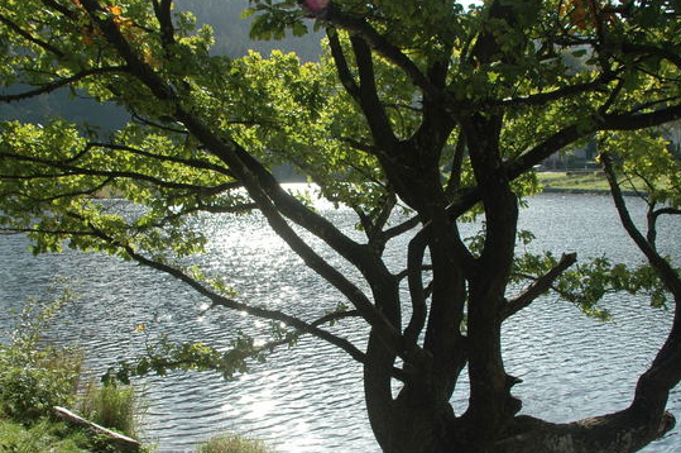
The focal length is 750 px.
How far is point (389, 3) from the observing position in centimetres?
562

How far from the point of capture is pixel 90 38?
21.8 ft

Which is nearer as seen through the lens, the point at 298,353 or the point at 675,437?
the point at 675,437

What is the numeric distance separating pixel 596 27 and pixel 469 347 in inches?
116

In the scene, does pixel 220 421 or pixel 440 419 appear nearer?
pixel 440 419

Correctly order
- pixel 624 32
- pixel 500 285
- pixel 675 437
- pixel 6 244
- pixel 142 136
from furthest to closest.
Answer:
pixel 6 244, pixel 675 437, pixel 142 136, pixel 500 285, pixel 624 32

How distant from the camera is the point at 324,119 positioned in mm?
9694

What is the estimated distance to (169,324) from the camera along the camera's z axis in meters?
30.3

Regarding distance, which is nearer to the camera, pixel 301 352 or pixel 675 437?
pixel 675 437

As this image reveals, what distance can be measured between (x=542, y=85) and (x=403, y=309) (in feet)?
79.0

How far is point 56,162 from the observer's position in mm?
7544

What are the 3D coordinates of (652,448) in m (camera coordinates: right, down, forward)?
(7.64, 5.43, 18.11)

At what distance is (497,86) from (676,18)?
129 centimetres

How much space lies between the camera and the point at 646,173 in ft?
33.5

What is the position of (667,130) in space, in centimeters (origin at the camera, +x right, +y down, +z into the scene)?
(410, -119, 946)

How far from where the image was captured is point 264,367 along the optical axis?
24.7 metres

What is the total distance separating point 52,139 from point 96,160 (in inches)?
25.8

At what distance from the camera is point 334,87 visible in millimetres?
10738

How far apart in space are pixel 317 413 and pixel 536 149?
48.4 ft

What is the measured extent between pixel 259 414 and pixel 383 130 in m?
15.1

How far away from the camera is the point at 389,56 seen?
19.7 feet

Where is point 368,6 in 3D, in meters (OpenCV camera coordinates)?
(0.22, -1.75, 6.04)

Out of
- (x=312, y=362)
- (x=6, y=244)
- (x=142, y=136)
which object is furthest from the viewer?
(x=6, y=244)
